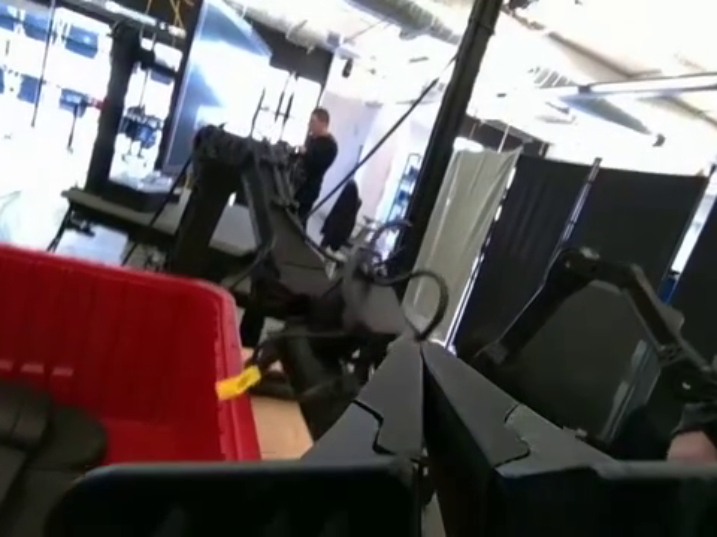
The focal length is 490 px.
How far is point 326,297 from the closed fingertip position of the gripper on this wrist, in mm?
316

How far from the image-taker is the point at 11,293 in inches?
21.83

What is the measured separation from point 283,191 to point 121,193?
0.804m

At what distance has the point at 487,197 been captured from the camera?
12.724 feet

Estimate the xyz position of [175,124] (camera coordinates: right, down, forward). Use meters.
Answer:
(-0.405, -0.320, 1.087)

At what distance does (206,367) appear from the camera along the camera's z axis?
0.506 metres

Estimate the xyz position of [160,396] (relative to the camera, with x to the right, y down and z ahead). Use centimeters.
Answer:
(-25.7, 16.6, 63.4)

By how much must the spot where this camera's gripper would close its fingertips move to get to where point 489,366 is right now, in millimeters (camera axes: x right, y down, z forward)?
(239, 169, 813)

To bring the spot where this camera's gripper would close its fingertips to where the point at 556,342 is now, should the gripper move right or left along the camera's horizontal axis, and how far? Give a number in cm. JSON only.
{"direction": "right", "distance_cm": 76.2}

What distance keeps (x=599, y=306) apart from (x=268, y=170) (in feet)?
5.317

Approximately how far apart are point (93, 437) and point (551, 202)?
10.799 feet

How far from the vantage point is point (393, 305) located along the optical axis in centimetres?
42.0

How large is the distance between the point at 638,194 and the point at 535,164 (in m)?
1.014

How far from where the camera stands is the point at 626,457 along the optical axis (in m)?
1.523

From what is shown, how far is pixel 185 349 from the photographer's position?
0.617m

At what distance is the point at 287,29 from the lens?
513.4 cm

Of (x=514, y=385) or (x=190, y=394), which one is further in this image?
(x=514, y=385)

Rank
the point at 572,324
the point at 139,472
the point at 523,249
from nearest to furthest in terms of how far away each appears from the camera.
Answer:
1. the point at 139,472
2. the point at 572,324
3. the point at 523,249

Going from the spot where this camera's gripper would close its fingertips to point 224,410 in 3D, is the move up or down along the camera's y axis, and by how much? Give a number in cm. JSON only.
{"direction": "down", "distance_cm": 9.3}

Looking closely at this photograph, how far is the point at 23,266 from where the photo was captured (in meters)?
0.552

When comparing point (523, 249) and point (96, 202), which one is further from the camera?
point (523, 249)

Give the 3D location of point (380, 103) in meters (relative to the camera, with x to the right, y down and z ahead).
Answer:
(0.239, -1.792, 5.259)

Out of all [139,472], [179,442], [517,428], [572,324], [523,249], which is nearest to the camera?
[139,472]

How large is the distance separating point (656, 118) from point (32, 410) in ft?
16.077

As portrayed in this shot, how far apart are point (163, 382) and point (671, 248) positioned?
2547 mm

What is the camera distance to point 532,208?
3478 mm

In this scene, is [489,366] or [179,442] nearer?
[179,442]
